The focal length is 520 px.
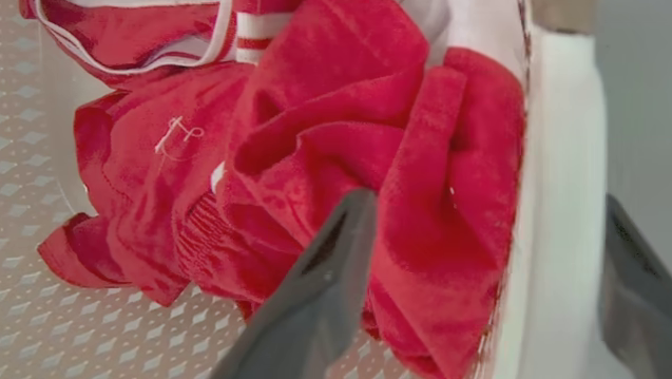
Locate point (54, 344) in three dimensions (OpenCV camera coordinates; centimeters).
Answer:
(-12.1, 6.8, 26.4)

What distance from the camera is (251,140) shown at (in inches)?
6.92

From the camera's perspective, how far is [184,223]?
0.219m

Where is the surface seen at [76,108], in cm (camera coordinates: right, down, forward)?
(-13.5, -4.4, 31.5)

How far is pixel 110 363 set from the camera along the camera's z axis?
0.843ft

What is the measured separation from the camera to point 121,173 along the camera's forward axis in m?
0.260

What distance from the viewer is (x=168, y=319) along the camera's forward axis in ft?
0.886

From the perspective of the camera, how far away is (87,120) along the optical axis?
0.939 ft

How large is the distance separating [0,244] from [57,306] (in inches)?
1.86

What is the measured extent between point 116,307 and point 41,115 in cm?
11.4

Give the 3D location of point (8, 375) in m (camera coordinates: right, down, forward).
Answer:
(-0.132, 0.076, 0.250)

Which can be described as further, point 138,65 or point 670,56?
point 138,65

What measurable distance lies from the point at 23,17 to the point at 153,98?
0.357ft

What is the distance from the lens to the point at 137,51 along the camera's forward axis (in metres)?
0.260

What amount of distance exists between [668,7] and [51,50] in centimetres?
30.7

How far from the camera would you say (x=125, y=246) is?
0.853 ft

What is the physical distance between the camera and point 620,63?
0.683 feet

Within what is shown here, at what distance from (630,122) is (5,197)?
312 millimetres

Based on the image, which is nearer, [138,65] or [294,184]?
[294,184]
